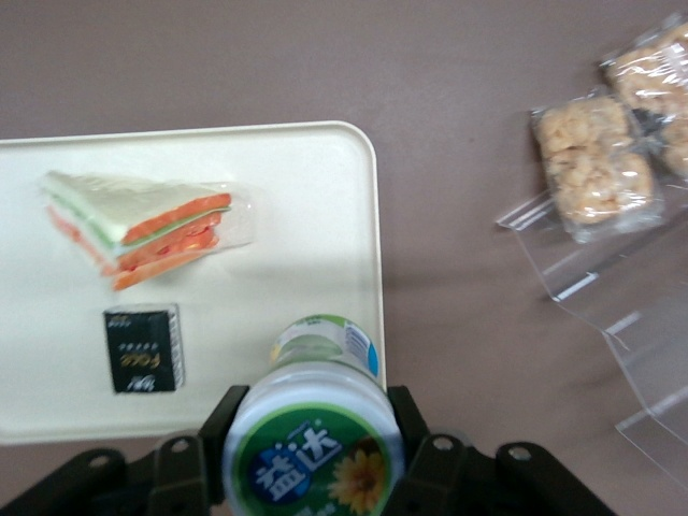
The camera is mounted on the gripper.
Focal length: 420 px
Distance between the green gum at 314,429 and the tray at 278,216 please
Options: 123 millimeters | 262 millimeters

262 millimeters

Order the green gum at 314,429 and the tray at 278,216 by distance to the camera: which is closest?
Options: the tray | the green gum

the green gum

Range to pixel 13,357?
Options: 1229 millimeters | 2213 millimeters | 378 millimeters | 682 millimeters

378 millimeters

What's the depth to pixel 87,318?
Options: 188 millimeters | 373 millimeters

373 millimeters

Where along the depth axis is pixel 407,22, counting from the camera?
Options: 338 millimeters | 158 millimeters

338 millimeters

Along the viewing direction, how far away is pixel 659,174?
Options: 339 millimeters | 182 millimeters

339 millimeters

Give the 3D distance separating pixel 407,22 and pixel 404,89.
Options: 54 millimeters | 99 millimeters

54 millimeters

